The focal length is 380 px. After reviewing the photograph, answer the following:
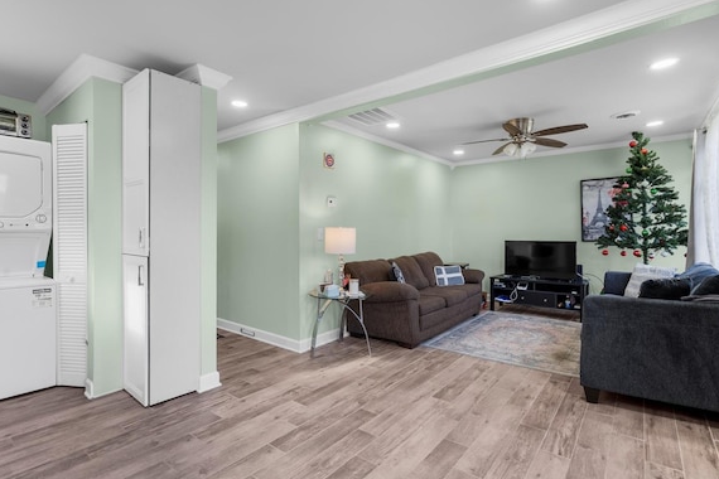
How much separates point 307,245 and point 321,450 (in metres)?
2.26

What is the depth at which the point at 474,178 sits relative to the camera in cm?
704

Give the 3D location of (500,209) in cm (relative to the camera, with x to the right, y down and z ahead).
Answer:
(246, -53, 677)

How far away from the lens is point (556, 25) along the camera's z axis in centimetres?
242

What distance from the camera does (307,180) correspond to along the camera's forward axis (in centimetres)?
413

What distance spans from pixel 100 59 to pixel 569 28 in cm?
324

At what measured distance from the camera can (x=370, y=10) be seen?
224cm

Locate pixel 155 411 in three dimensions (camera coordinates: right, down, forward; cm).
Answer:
(-145, 122, 268)

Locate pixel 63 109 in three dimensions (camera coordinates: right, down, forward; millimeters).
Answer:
(-2627, -1160, 3282)

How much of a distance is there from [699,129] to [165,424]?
6505 millimetres

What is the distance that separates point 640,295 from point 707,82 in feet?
6.92

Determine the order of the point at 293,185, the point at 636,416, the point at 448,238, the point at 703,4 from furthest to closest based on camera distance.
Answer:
the point at 448,238 → the point at 293,185 → the point at 636,416 → the point at 703,4

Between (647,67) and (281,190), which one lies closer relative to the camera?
(647,67)

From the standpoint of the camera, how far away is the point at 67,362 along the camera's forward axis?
3065 mm

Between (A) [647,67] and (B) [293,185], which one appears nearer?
(A) [647,67]

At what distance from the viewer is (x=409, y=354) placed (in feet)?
13.0

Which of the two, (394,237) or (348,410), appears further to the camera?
(394,237)

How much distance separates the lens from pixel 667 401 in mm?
2667

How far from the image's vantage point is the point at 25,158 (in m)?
2.98

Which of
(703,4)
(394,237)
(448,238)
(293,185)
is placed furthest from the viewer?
(448,238)

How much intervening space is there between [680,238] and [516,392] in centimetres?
352

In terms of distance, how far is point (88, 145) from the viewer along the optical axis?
2878mm

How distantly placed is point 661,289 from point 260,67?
3.40 meters
